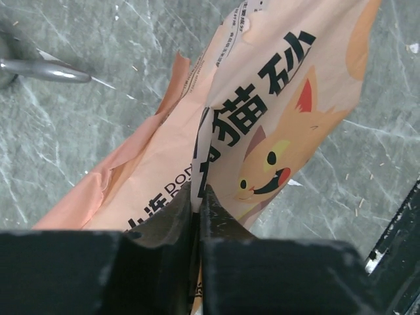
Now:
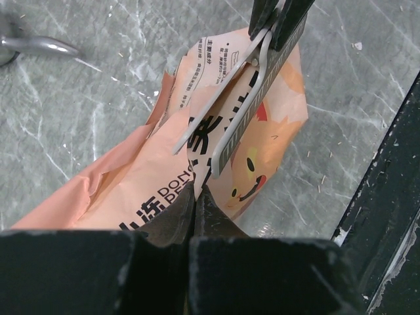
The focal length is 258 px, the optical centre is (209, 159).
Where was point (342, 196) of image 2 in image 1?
[381, 219]
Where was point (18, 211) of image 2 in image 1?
hidden
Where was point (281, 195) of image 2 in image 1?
[316, 219]
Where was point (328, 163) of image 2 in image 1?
[368, 185]
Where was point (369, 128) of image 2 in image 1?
[417, 147]
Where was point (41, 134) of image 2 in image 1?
[59, 161]
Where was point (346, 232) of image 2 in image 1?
[382, 254]
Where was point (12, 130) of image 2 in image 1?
[29, 157]
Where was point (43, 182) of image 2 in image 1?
hidden
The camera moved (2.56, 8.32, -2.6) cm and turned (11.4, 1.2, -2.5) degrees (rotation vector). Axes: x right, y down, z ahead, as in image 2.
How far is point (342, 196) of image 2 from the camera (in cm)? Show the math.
Same point in image 1: (381, 219)
Lens distortion: small
With the camera's turn undone = (381, 219) rotated by (-11.4, -1.2, 2.5) degrees = (381, 283)
Shift in y = 283 - 196 = 87 px
Pixels from centre = 283 - 159 = 124 px
Depth = (focal length · move down - pixels from centre · move ahead) / shift = (258 · 8.32 - 124 · (-2.6)) / 87 = (2146.56 - (-322.4)) / 87 = 2468.96 / 87 = 28.4 cm
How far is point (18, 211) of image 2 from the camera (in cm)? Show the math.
Same point in image 1: hidden, so can't triangulate
Depth ≈ 30.6 cm
